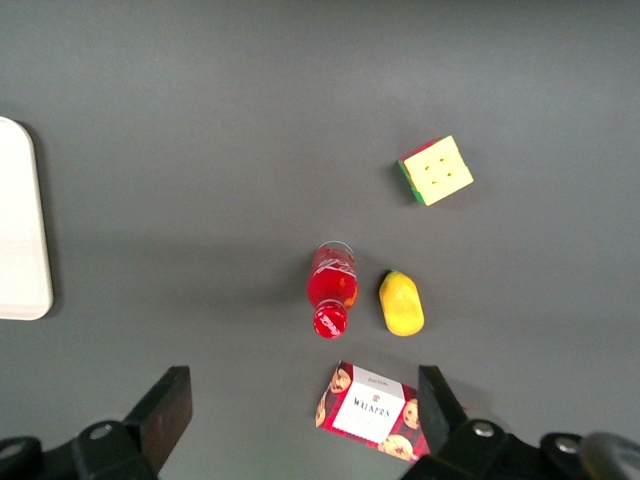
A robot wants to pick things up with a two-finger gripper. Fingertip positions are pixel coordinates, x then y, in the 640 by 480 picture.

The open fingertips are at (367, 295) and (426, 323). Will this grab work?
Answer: Yes

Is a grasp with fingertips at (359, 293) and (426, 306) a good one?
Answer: No

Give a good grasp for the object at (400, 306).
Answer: [[373, 306], [425, 294]]

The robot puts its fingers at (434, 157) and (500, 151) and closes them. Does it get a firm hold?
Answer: No

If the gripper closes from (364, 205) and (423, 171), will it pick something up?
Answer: No

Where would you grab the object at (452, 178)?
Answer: [[401, 187], [461, 153]]

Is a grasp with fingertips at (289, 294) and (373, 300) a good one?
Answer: Yes

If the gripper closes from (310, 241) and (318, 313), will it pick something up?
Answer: No

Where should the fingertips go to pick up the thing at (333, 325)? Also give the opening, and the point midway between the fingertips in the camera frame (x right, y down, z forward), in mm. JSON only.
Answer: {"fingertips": [[296, 299], [365, 306]], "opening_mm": 61, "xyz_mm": [6, 55, 341]}

